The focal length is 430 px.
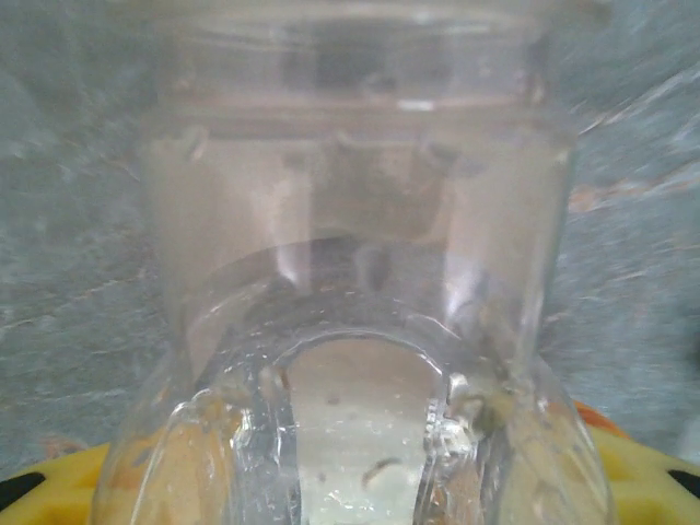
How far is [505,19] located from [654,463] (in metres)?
0.151

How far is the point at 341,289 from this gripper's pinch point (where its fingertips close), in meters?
0.086

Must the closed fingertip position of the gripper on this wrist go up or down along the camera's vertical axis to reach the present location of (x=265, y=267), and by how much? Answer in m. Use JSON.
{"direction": "up", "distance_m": 0.033}

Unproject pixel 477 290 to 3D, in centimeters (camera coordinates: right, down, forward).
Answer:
(5.5, 1.1, 17.9)

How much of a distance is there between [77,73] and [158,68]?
28 millimetres

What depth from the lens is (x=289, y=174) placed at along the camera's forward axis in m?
0.166

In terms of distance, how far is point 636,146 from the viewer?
0.169m

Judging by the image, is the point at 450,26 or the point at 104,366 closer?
the point at 450,26

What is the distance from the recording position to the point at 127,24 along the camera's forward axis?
0.149 m

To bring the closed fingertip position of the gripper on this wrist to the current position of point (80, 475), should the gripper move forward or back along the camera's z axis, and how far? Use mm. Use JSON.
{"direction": "back", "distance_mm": 28}

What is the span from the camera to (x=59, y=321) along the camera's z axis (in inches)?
6.73

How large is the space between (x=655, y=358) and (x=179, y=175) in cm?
21.8

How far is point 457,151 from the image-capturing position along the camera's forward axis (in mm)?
166

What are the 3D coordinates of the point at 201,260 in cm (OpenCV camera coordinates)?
(-5.7, -0.1, 17.2)

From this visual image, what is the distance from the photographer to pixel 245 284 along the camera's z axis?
17.5 centimetres

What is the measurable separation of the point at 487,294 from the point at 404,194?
55 millimetres

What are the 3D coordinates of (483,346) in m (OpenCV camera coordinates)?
(0.060, 0.036, 0.185)

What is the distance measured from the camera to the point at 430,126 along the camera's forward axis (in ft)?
0.538

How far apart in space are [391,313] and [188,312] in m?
0.083

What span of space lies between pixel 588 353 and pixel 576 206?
6.6 cm

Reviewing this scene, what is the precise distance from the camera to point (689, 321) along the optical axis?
7.40 inches

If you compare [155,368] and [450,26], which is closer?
[450,26]

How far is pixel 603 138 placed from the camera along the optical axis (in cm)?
16.8

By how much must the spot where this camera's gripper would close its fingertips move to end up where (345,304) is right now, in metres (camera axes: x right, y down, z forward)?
(-0.001, -0.018, 0.083)
